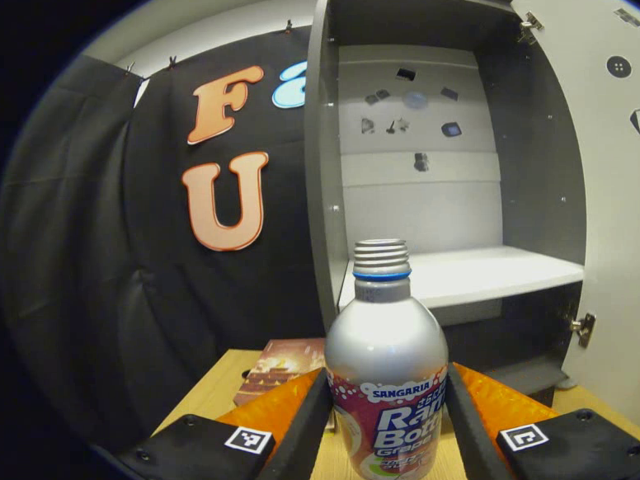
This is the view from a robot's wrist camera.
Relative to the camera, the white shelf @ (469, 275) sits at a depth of 32 cm.
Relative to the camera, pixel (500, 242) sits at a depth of 51 cm.
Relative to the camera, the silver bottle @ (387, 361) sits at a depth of 9 cm.
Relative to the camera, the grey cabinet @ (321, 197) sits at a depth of 26 cm.
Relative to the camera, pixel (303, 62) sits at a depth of 78 cm.
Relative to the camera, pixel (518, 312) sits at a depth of 42 cm.
